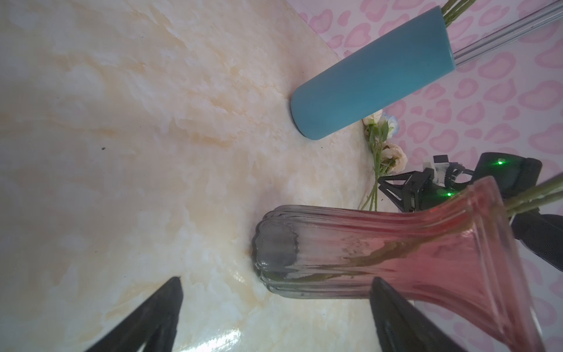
In this image, the depth of the smooth blue vase is roughly 23 cm.
The smooth blue vase is approximately 8 cm in width.
